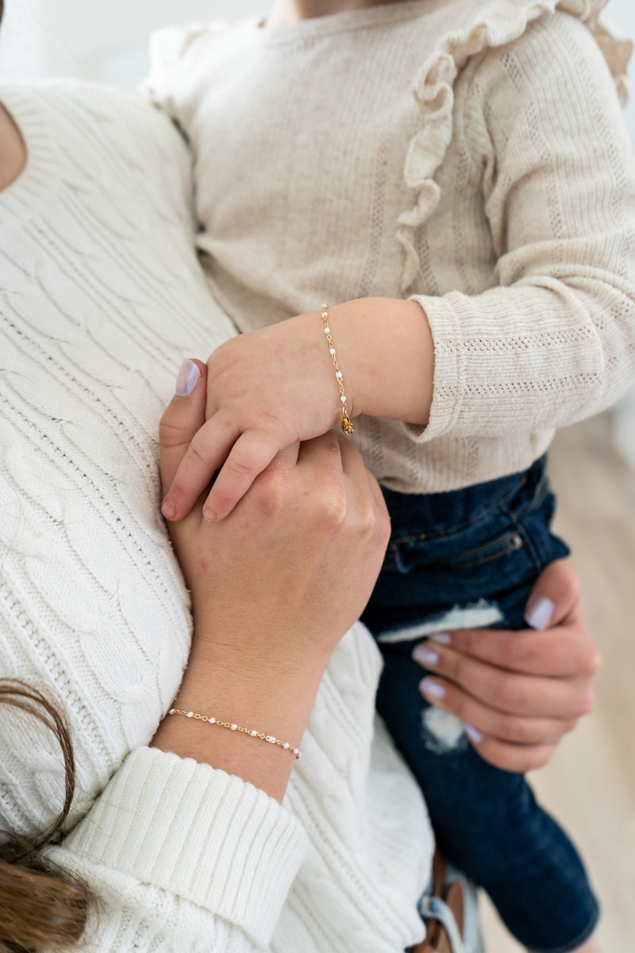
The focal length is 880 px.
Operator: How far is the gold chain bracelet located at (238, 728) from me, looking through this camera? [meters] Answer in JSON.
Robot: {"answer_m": 0.367}
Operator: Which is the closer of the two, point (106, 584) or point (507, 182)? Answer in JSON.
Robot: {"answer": "point (106, 584)"}
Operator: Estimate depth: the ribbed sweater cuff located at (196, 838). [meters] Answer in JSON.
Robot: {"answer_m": 0.340}
